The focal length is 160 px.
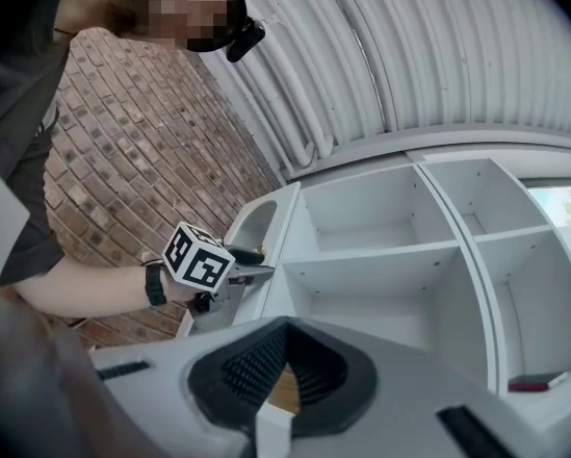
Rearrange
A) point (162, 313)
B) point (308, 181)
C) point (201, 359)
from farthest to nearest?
point (308, 181) > point (162, 313) > point (201, 359)

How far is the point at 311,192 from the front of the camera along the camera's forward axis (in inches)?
22.81

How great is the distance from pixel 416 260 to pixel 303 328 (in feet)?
1.00

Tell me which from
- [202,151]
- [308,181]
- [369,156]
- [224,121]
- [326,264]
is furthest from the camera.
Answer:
[308,181]

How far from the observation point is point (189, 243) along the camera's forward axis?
0.19 meters

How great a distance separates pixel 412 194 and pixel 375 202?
133mm

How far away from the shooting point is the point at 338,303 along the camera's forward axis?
17.84 inches

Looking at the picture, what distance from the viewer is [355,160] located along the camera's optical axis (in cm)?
125.4

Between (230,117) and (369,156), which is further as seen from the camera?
(369,156)

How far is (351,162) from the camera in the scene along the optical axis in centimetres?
126.4

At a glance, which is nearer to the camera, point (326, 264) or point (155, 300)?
point (155, 300)

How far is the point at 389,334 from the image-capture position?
324 millimetres

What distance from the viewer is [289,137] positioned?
0.98 metres

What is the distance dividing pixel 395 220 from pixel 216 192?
819 millimetres

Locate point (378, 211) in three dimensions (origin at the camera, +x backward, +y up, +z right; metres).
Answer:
(-0.554, 0.071, 0.358)

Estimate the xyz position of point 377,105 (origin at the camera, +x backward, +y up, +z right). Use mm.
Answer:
(-984, 1011, 715)

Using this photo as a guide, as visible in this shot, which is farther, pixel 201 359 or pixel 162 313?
pixel 162 313

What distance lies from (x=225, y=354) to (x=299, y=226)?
46.4 cm

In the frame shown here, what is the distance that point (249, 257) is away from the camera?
0.35 m

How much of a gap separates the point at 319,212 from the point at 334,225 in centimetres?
9.1

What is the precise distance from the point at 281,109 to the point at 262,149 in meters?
0.35

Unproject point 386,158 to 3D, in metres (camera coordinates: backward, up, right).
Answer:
(-1.090, 0.586, 0.808)

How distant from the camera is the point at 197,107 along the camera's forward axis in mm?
670
